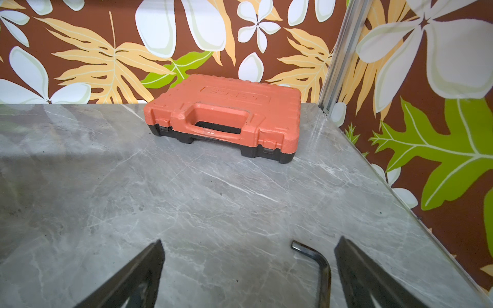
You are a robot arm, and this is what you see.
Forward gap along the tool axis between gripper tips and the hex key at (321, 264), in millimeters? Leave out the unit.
51

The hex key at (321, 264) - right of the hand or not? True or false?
True.

